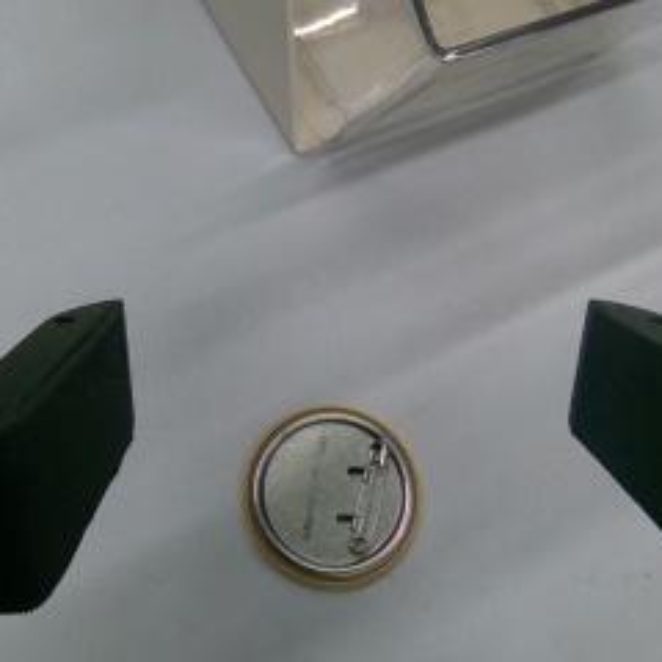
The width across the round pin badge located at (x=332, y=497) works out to 4 centimeters.
